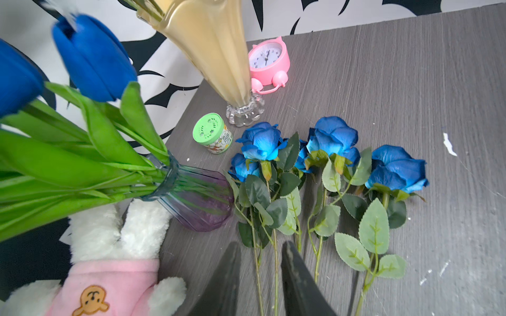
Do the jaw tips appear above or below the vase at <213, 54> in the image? below
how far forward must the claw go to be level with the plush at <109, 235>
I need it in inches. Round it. 5
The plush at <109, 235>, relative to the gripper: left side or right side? left
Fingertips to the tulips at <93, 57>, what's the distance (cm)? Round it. 13
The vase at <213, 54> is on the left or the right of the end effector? left
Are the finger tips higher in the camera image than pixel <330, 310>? yes
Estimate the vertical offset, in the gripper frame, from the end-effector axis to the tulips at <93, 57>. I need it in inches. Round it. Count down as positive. -3
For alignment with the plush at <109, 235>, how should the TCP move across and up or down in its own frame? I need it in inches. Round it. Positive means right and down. -9, 6
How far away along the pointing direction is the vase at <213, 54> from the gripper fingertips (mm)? 234
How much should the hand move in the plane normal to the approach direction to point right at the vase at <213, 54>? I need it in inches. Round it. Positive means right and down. -3, -4
